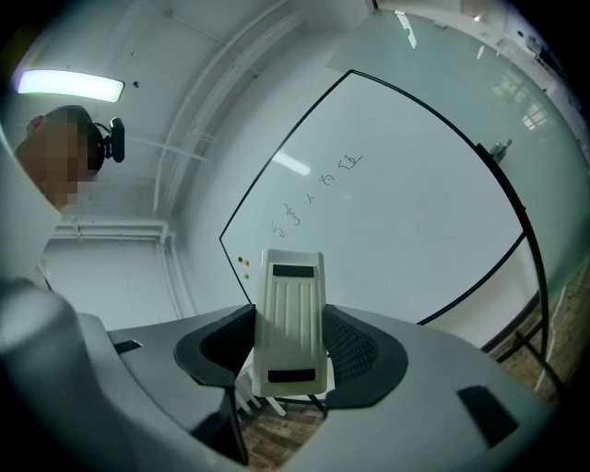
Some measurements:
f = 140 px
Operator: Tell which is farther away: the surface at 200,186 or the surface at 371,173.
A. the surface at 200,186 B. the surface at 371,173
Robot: A. the surface at 200,186
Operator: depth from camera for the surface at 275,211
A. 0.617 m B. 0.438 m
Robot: A. 0.617 m
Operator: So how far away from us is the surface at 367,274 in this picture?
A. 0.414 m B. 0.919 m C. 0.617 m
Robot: A. 0.414 m
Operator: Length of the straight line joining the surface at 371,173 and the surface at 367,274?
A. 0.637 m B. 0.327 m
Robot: B. 0.327 m
